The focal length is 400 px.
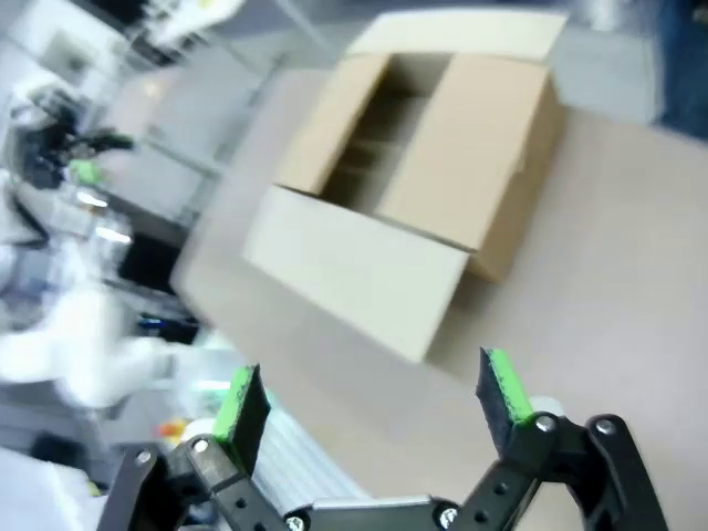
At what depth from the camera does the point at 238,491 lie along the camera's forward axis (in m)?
0.08

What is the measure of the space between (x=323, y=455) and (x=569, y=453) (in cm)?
70.0

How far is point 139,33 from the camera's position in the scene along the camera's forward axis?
4.18m

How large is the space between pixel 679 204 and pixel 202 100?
361.8cm

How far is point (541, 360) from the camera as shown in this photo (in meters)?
0.41

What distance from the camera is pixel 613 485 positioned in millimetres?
73

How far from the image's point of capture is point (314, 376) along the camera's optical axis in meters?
0.60

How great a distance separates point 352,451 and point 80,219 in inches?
67.72

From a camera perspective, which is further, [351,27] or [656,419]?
[351,27]

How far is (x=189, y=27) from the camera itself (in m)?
1.71

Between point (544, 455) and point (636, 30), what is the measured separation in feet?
6.10

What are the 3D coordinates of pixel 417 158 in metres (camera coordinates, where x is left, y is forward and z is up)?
(-0.073, 0.454, 0.134)

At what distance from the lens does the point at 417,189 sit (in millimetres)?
442

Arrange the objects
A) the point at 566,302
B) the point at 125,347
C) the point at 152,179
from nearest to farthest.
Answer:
the point at 566,302, the point at 125,347, the point at 152,179

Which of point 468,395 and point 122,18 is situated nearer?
point 468,395

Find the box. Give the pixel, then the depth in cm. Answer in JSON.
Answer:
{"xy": [409, 211], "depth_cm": 44.0}

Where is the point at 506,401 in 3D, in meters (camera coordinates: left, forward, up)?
(-0.046, 0.113, -0.039)

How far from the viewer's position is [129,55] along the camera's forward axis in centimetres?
408.9
